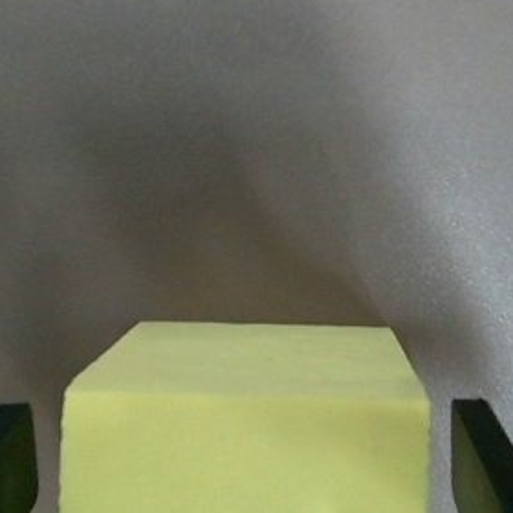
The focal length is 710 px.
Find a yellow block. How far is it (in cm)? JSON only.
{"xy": [244, 455], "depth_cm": 11.3}
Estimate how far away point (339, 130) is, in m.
0.178
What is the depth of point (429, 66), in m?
0.178
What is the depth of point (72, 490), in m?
0.114
